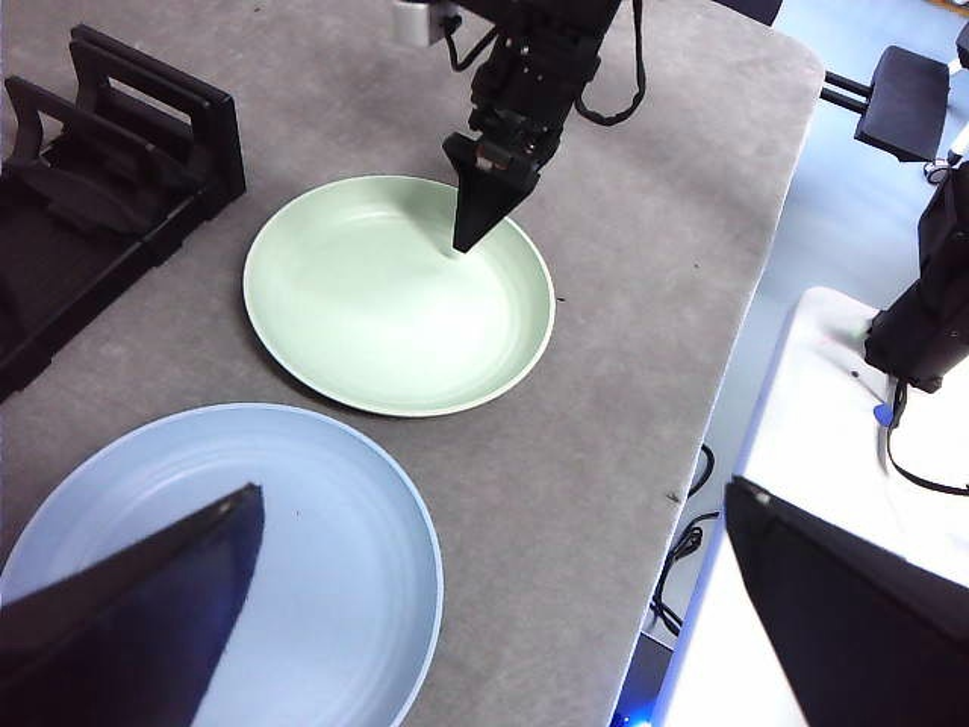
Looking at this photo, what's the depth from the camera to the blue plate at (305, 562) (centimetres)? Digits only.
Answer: 9.6
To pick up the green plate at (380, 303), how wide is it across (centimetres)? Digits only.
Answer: 20.0
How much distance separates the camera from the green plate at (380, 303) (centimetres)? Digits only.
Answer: 46.3
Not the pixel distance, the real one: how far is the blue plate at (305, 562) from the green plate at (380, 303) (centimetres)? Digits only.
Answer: 37.6
